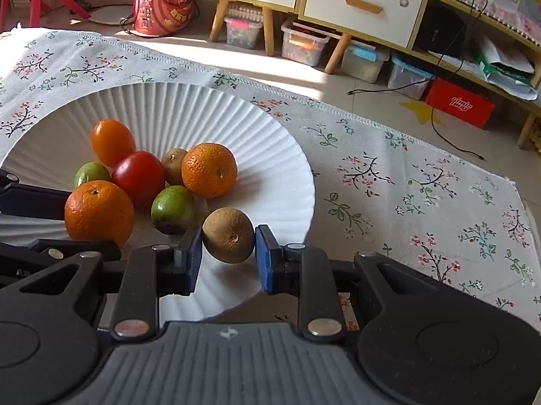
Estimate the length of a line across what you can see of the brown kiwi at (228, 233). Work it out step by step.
True size ≈ 2.4 cm
Edges: (228, 207), (228, 263)
Apparent size = 263 − 207 = 56 px
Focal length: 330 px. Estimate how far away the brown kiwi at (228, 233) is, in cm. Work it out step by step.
Distance = focal length × true size ÷ apparent size = 330 × 2.4 ÷ 56 = 14.1 cm
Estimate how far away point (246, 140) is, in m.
0.246
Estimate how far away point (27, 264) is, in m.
0.099
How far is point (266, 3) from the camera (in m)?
1.008
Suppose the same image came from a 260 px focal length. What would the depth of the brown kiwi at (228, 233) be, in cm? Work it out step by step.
Distance = focal length × true size ÷ apparent size = 260 × 2.4 ÷ 56 = 11.1 cm
